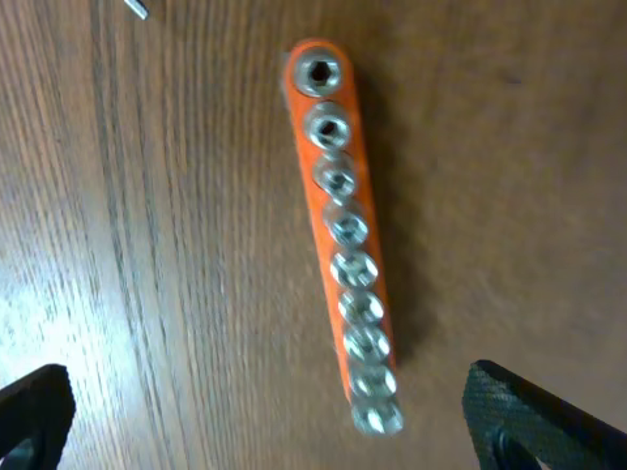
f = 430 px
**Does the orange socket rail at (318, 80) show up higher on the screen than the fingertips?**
Yes.

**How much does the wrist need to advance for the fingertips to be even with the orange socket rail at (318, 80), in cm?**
Around 3.6 cm forward.

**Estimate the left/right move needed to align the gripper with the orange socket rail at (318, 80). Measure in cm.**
Roughly 1.2 cm right.

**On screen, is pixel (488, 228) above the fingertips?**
Yes.

